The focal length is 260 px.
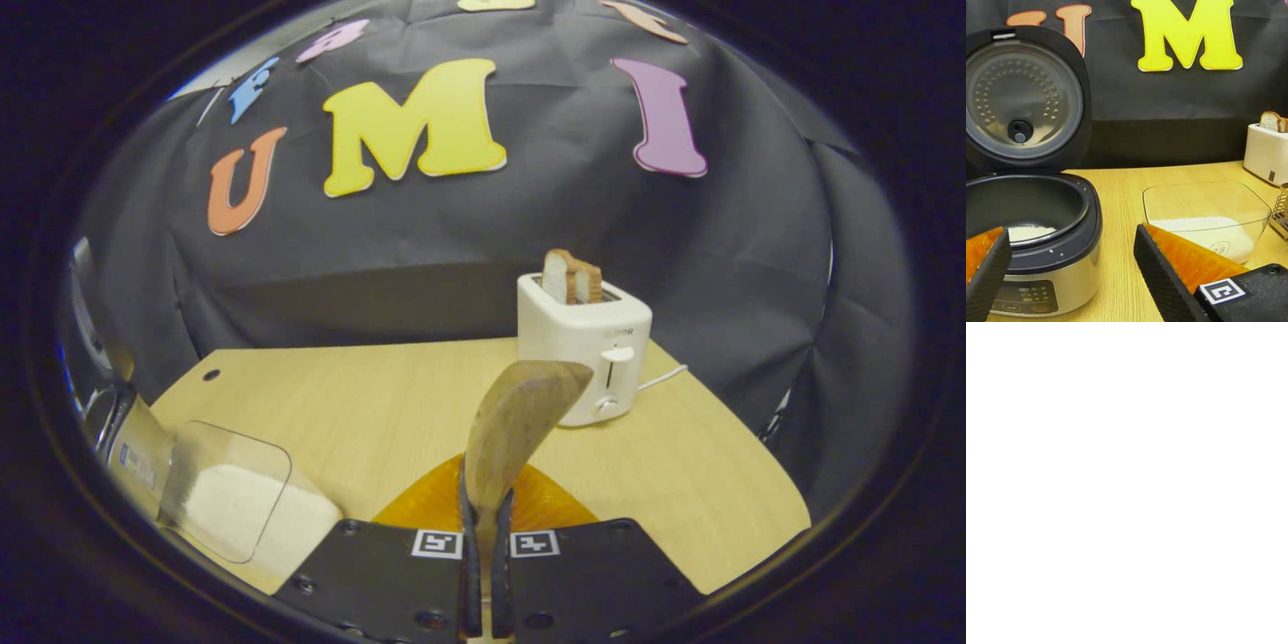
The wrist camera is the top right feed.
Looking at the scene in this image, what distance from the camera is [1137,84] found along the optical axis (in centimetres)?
71.6

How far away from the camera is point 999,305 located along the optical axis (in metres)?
0.188

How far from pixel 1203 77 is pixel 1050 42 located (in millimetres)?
553

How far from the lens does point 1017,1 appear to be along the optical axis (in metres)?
0.649

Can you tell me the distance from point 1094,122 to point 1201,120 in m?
0.331

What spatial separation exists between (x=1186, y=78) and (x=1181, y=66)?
0.042 meters

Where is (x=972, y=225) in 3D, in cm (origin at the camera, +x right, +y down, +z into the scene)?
(-20.7, 11.1, 29.3)

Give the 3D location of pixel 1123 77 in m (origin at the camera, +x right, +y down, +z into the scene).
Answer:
(-0.003, -0.279, 0.712)

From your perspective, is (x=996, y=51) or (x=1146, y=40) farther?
(x=1146, y=40)

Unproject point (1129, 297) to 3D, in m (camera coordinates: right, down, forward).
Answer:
(0.013, 0.198, 0.279)

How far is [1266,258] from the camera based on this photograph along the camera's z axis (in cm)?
32.8

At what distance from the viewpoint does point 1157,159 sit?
2.683ft

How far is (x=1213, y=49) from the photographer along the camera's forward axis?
65.5 centimetres

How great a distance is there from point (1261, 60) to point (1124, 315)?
783mm

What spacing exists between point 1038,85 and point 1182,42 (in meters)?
0.536

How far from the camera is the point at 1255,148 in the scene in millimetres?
673

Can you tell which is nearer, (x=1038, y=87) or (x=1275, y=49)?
(x=1038, y=87)

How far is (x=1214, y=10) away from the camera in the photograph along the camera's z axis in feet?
1.984

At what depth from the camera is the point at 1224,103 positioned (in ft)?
2.344

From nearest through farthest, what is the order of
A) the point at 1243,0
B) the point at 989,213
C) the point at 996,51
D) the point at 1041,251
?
the point at 1041,251
the point at 996,51
the point at 989,213
the point at 1243,0

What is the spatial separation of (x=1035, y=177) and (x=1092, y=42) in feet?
1.821

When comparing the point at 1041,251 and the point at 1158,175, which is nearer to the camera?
the point at 1041,251

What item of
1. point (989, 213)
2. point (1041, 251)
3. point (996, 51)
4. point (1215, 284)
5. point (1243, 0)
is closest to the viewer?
point (1215, 284)
